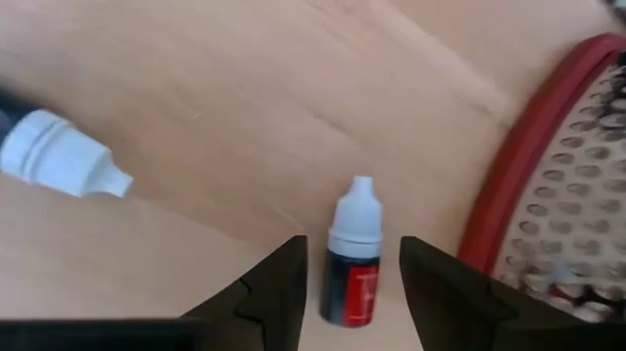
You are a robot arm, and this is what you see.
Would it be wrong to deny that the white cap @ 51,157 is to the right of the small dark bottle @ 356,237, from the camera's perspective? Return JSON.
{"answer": "no"}
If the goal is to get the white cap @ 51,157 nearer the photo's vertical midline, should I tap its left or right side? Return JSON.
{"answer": "left"}
